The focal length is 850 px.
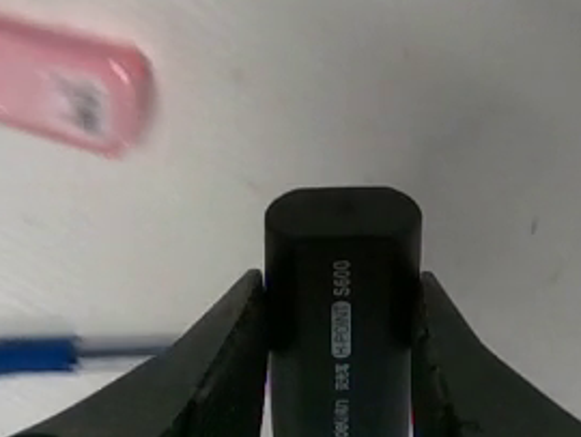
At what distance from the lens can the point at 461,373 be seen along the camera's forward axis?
3.81 inches

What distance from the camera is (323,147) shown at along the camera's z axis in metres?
0.217

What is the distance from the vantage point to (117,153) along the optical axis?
22.1 cm

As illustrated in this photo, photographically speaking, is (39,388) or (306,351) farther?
(39,388)

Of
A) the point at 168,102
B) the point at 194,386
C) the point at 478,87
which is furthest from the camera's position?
the point at 168,102

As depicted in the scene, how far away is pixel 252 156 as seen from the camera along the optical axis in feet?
0.733

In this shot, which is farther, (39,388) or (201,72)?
(39,388)

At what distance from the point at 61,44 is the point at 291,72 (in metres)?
0.057

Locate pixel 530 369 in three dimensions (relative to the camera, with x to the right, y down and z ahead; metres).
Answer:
(0.070, 0.044, 0.241)

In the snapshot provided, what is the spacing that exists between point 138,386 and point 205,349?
0.044 ft

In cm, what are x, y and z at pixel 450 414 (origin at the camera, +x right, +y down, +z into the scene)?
(1.7, 2.0, 8.6)

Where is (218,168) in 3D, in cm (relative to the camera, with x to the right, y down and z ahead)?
(-1.9, -1.3, 22.8)

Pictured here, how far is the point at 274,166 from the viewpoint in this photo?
224 millimetres

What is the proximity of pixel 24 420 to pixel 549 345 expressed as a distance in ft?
0.593

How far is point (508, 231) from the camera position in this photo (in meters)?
0.218

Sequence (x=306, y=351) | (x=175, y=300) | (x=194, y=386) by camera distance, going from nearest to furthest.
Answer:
(x=194, y=386) < (x=306, y=351) < (x=175, y=300)

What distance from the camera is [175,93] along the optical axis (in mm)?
218

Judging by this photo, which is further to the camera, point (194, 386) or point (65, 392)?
point (65, 392)

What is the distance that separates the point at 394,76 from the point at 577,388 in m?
0.110

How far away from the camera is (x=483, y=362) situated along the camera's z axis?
0.330ft

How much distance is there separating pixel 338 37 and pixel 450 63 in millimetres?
27

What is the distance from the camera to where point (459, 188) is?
21.4 cm

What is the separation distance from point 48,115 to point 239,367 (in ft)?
0.417
